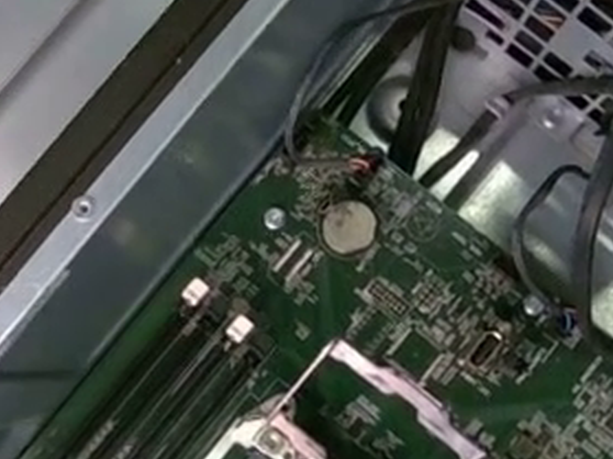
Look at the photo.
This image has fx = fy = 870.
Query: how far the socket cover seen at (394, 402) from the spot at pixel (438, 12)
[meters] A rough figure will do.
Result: I get 0.15 meters.
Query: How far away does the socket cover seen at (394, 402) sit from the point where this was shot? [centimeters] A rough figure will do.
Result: It's 32 centimeters away.
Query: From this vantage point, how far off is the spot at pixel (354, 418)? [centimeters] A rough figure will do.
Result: I'd say 32 centimeters.
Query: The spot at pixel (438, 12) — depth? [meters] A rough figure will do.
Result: That's 0.34 meters.
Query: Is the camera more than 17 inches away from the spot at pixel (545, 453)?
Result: Nope
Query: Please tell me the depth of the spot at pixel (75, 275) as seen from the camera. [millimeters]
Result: Estimated at 226 millimeters.
